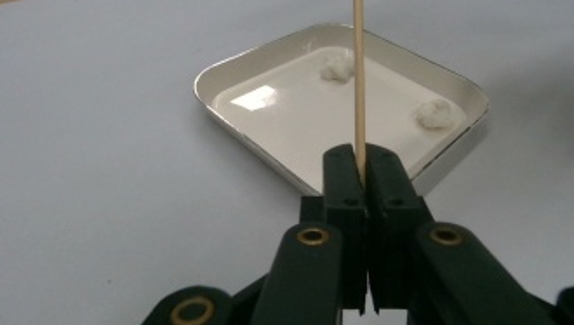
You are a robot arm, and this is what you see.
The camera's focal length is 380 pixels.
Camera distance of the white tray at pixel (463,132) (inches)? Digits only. 8.2
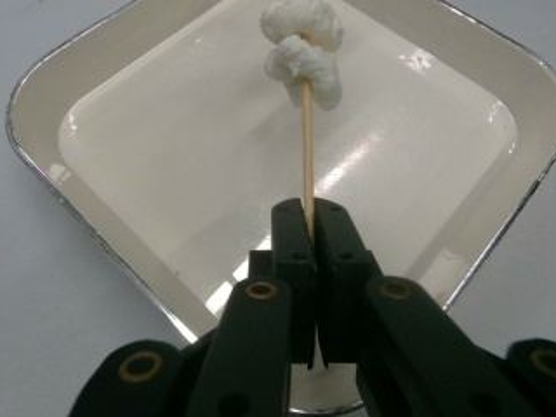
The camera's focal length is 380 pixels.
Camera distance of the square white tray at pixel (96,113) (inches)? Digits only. 5.5
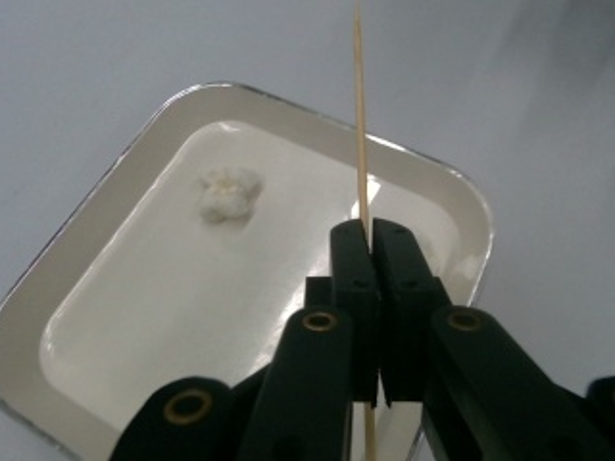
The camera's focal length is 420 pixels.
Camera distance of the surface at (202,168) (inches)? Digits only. 7.5
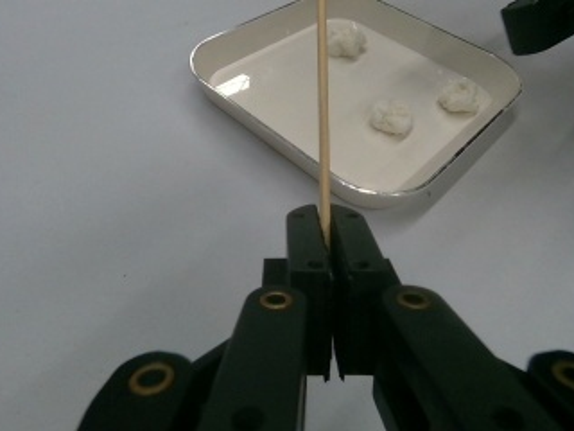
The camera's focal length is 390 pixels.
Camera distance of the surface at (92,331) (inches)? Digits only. 5.5
